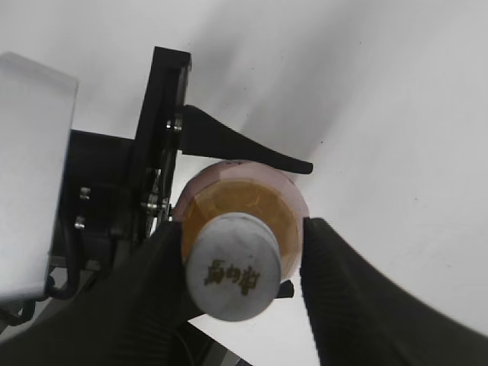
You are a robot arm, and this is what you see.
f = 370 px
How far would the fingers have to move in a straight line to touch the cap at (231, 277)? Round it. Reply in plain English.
I'd put it at 0.01 m.
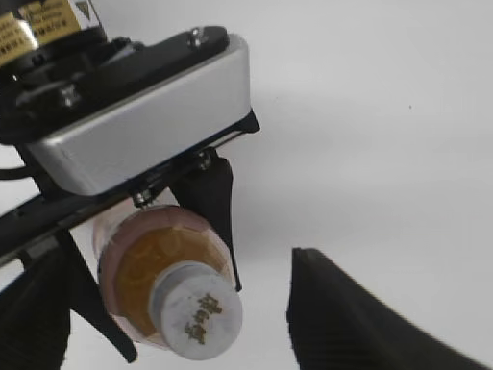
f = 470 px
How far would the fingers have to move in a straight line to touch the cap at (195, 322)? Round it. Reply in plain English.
I'd put it at 0.04 m.
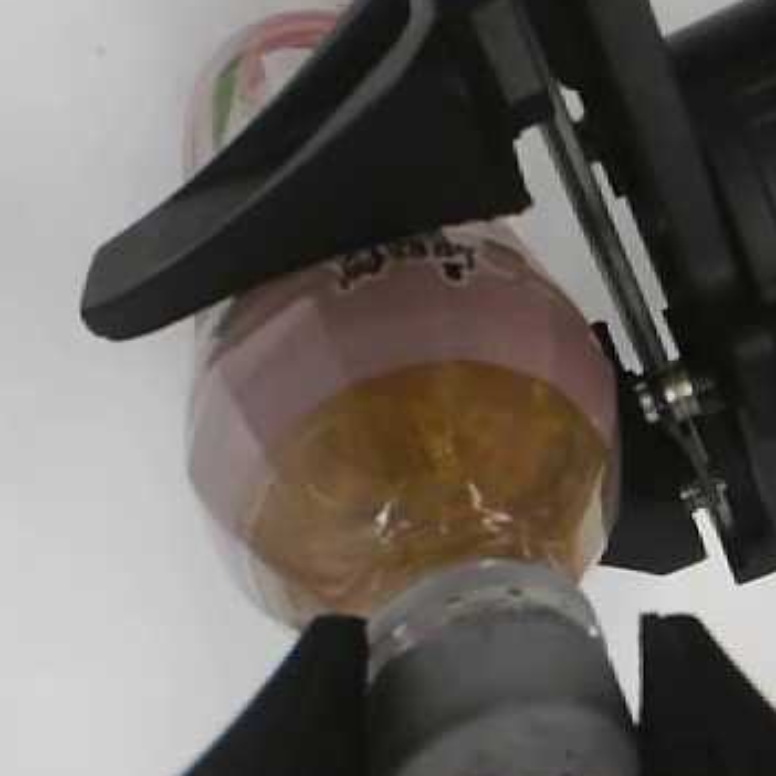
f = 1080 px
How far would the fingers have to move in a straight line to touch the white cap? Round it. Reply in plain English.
I'd put it at 0.01 m.
